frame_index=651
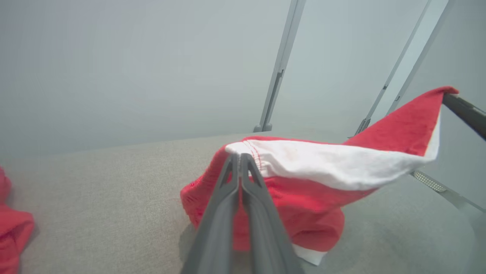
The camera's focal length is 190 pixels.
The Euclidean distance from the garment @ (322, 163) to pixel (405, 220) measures 35.9 cm.
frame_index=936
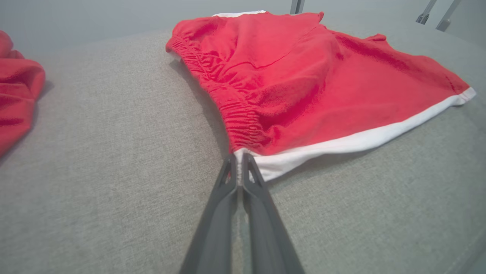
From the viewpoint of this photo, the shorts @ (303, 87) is 15.6 cm away.
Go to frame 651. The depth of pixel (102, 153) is 34.4 cm.
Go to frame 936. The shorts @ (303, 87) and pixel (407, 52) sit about 26.4 cm from each other.
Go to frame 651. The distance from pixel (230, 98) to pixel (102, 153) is 50.6 cm.
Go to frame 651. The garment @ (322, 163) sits 11.7 cm from the camera.
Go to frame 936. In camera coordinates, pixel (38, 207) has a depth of 11.0 cm.
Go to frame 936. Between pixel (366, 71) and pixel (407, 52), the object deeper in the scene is pixel (407, 52).
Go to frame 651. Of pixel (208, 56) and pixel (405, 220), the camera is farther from pixel (208, 56).
